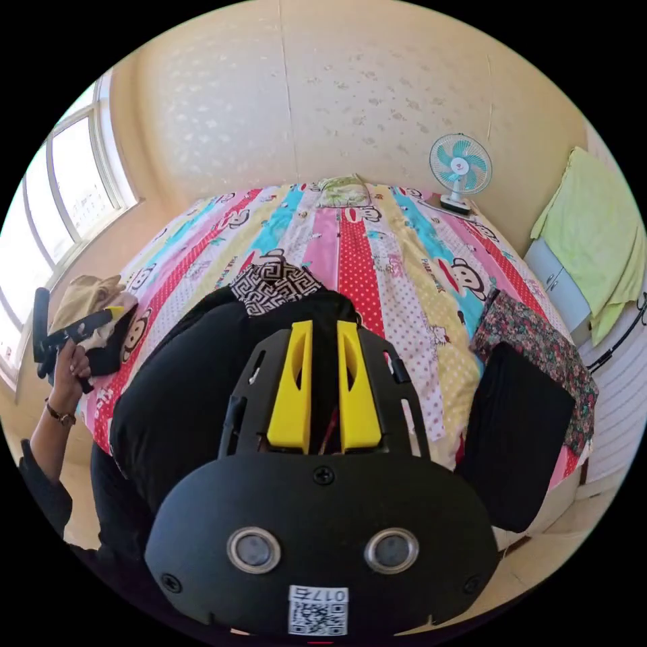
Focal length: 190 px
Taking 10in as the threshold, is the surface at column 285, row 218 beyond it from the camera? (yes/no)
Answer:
yes
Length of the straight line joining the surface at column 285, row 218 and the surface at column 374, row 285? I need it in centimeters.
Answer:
Around 57cm.
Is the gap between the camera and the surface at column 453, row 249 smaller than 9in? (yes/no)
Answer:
no
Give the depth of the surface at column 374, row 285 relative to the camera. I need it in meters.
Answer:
0.46m or so.
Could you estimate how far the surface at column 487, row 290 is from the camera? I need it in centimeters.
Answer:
I'd estimate 44cm.
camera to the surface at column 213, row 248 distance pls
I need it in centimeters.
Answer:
That's 64cm.
